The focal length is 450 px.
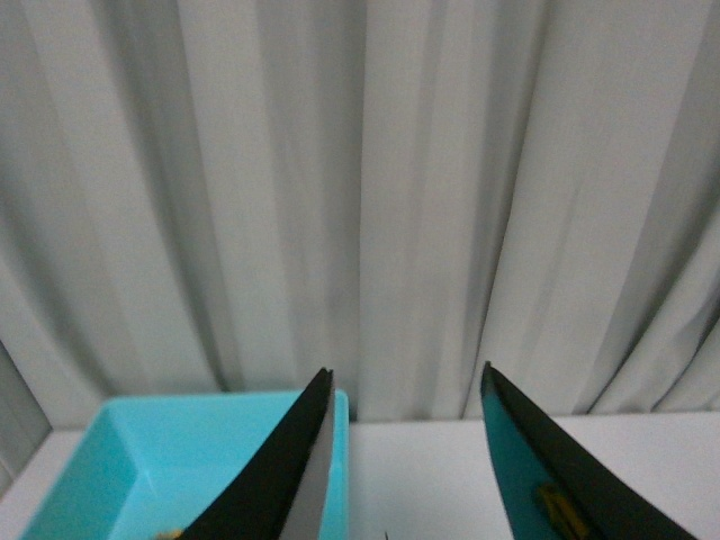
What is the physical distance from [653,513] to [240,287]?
1.234ft

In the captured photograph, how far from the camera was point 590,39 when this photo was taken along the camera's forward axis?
0.305 meters

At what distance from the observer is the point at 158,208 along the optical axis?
361mm

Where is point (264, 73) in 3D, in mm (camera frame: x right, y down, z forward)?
(-67, -144, 317)

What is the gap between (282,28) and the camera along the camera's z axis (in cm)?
30.7

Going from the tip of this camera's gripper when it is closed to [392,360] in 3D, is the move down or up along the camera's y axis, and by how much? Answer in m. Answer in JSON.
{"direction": "down", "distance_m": 0.065}

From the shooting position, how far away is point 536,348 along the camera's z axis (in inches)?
18.09

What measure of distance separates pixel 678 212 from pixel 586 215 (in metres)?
0.102

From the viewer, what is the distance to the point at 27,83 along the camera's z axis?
0.327 meters

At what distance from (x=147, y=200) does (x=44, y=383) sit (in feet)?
0.903

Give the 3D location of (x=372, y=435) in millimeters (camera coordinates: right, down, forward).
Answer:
(16, 186, 524)

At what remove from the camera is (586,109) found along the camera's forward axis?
1.078 ft

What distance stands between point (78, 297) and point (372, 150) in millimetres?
311

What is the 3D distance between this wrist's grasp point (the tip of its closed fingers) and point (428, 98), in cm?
27.1

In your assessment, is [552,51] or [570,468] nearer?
[570,468]

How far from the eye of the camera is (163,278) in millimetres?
392

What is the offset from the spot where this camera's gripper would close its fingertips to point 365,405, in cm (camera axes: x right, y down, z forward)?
(-0.3, 12.4, 40.5)

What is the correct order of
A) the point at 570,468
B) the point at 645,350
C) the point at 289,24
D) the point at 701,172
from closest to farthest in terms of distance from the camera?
the point at 570,468 → the point at 289,24 → the point at 701,172 → the point at 645,350

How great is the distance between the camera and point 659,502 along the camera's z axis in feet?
1.504

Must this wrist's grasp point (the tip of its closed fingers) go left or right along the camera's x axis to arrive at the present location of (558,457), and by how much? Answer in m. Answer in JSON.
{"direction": "right", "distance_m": 0.023}

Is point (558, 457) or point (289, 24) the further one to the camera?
point (289, 24)

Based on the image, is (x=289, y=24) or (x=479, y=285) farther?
(x=479, y=285)

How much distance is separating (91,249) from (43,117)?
0.110 m

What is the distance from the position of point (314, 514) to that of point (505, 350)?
1.348 ft

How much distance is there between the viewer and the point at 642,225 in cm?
39.3

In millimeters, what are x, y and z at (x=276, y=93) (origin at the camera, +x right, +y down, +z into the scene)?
(-61, -132, 325)

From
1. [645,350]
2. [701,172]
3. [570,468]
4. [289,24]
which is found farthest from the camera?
[645,350]
